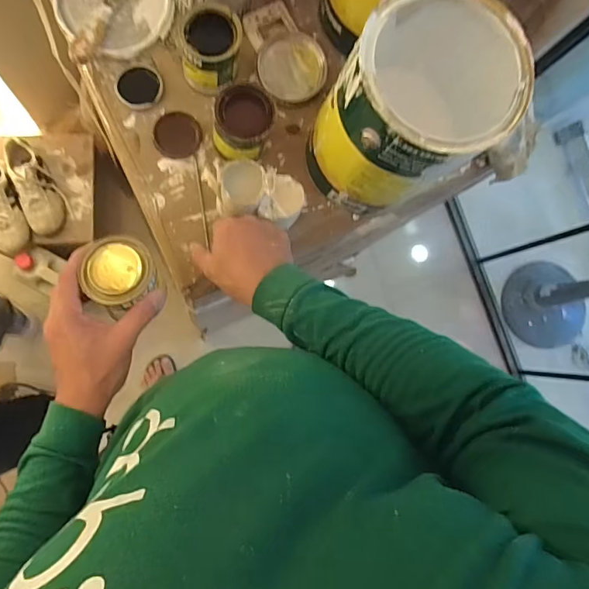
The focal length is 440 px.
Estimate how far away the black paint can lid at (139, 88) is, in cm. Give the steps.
Edge pixels: (115, 87), (163, 87)
Actual size across the line of sight ≈ 6.2 cm
Size in the image = 163 − 115 = 48 px
Distance = focal length × actual size ÷ size in the image = 440 × 6.2 ÷ 48 = 56.8 cm
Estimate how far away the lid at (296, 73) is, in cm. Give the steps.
Edge pixels: (291, 31), (291, 105)
Actual size across the line of sight ≈ 9.7 cm
Size in the image = 105 − 31 = 74 px
Distance = focal length × actual size ÷ size in the image = 440 × 9.7 ÷ 74 = 57.7 cm
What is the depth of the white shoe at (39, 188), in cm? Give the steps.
Edge pixels: (13, 138), (55, 235)
Actual size across the line of sight ≈ 27.2 cm
Size in the image = √((55 − 13)² + (235 − 138)²) = 106 px
Distance = focal length × actual size ÷ size in the image = 440 × 27.2 ÷ 106 = 112.9 cm
